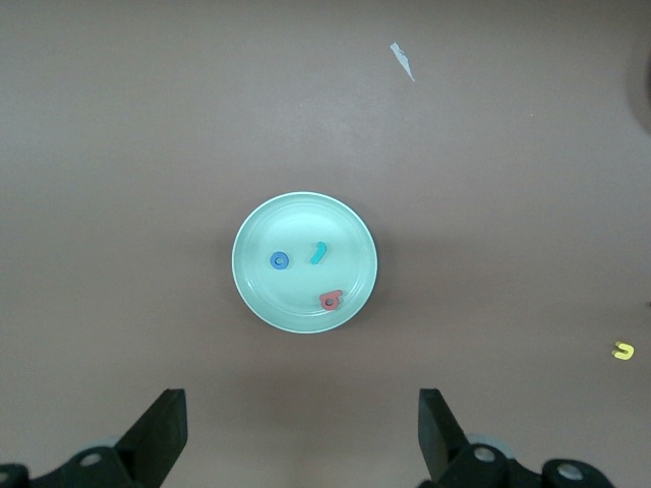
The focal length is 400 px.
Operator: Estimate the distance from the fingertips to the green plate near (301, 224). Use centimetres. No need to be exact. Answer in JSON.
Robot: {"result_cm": 40}
